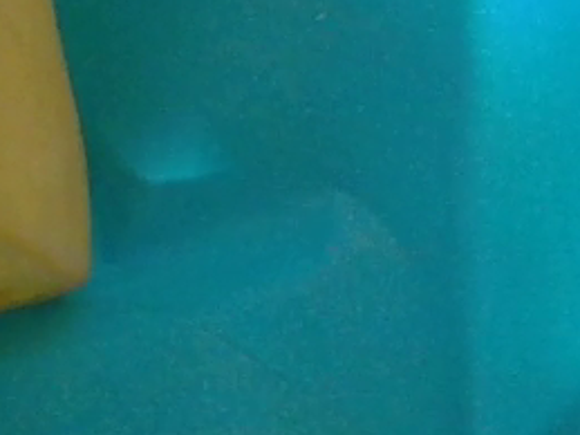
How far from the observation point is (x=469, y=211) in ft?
0.381

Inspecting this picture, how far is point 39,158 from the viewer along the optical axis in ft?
0.200

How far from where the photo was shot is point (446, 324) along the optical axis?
11.0cm

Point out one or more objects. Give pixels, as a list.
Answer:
- paper (339, 209)

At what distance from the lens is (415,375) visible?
0.340 feet

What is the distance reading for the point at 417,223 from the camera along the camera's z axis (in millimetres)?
113

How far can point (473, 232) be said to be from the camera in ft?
0.379
